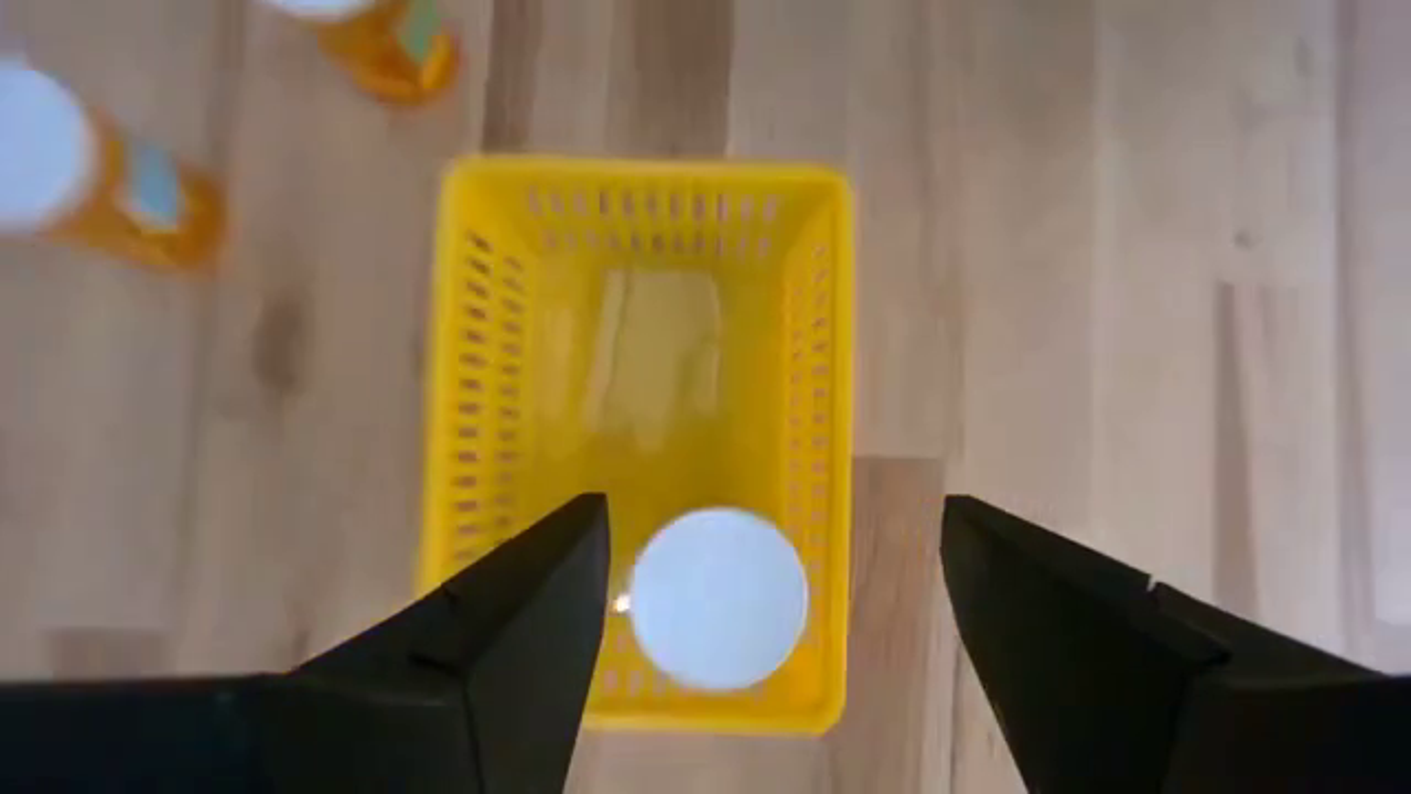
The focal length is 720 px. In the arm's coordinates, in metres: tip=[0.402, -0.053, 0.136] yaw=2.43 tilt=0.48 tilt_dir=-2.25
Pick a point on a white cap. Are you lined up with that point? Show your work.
White cap: pixel (717, 598)
Going straight down, the gripper lands at: (757, 502)
Gap right in the image ≈ -0.012 m
Gap up in the image ≈ -0.022 m
Image right, in the arm's axes = (cos(yaw), sin(yaw)) = (cos(2.43), sin(2.43)) = (-0.757, 0.653)
Image up, in the arm's axes = (-sin(yaw), cos(yaw)) = (-0.653, -0.757)
Move = gap right × image right + gap up × image up = -0.012 × (-0.757, 0.653) + (-0.022) × (-0.653, -0.757) = (0.023, 0.009) m
Target = tip + move = (0.402, -0.053) + (0.023, 0.009) = (0.425, -0.044) m
Length of the move = √(0.023² + 0.009²) = 0.025 m
Lined up (within 0.02 m)? 0.025 ≥ 0.02, so no
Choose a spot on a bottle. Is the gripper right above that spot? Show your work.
Bottle: pixel (100, 195)
Going straight down, the gripper lands at: (757, 502)
Gap right in the image ≈ -0.187 m
Gap up in the image ≈ 0.085 m
Image right, in the arm's axes = (cos(yaw), sin(yaw)) = (cos(2.43), sin(2.43)) = (-0.757, 0.653)
Image up, in the arm's axes = (-sin(yaw), cos(yaw)) = (-0.653, -0.757)
Move = gap right × image right + gap up × image up = -0.187 × (-0.757, 0.653) + 0.085 × (-0.653, -0.757) = (0.086, -0.186) m
Target = tip + move = (0.402, -0.053) + (0.086, -0.186) = (0.488, -0.239) m
Length of the move = √(0.086² + (-0.186)²) = 0.205 m
Lined up (within 0.02 m)? 0.205 ≥ 0.02, so no
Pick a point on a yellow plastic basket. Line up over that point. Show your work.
Yellow plastic basket: pixel (644, 320)
Going straight down, the gripper lands at: (757, 502)
Gap right in the image ≈ -0.039 m
Gap up in the image ≈ 0.062 m
Image right, in the arm's axes = (cos(yaw), sin(yaw)) = (cos(2.43), sin(2.43)) = (-0.757, 0.653)
Image up, in the arm's axes = (-sin(yaw), cos(yaw)) = (-0.653, -0.757)
Move = gap right × image right + gap up × image up = -0.039 × (-0.757, 0.653) + 0.062 × (-0.653, -0.757) = (-0.011, -0.072) m
Target = tip + move = (0.402, -0.053) + (-0.011, -0.072) = (0.391, -0.125) m
Length of the move = √((-0.011)² + (-0.072)²) = 0.073 m
Lined up to begin with (within 0.02 m)? 0.073 ≥ 0.02, so no
